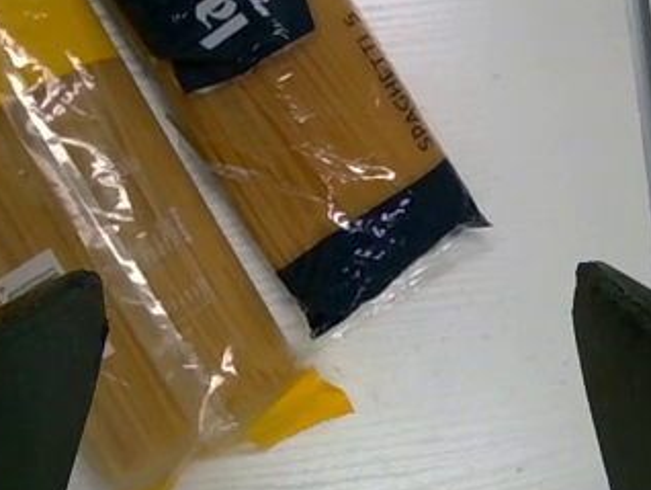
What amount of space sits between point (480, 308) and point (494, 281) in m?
0.01

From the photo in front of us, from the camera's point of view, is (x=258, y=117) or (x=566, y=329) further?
(x=566, y=329)

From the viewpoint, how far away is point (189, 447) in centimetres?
26.3

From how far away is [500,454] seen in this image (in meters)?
0.33

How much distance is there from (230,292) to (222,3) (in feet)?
0.31

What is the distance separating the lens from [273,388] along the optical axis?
10.76 inches

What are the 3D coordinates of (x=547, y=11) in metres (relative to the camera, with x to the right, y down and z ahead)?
(0.093, -0.098, 0.328)

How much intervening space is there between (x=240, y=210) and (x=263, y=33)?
0.202 ft

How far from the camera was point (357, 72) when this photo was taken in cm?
28.0

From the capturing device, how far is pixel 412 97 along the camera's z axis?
316 mm

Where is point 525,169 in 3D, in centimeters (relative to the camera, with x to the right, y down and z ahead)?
(8.2, -3.1, 32.8)

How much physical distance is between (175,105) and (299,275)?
73 millimetres

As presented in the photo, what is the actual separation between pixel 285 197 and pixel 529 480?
0.16 meters

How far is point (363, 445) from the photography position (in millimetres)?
315

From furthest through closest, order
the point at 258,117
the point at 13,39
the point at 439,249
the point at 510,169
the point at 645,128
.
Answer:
the point at 645,128 → the point at 510,169 → the point at 439,249 → the point at 258,117 → the point at 13,39

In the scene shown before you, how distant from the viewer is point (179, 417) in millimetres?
261

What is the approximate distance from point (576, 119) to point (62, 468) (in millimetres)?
263

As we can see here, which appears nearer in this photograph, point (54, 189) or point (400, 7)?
point (54, 189)

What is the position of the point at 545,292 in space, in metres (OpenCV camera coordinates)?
(0.091, 0.019, 0.332)

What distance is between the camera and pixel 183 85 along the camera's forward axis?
27.3 cm

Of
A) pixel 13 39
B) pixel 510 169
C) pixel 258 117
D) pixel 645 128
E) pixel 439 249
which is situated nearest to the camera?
pixel 13 39

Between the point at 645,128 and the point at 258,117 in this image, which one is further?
the point at 645,128

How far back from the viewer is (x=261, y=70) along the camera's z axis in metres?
0.27
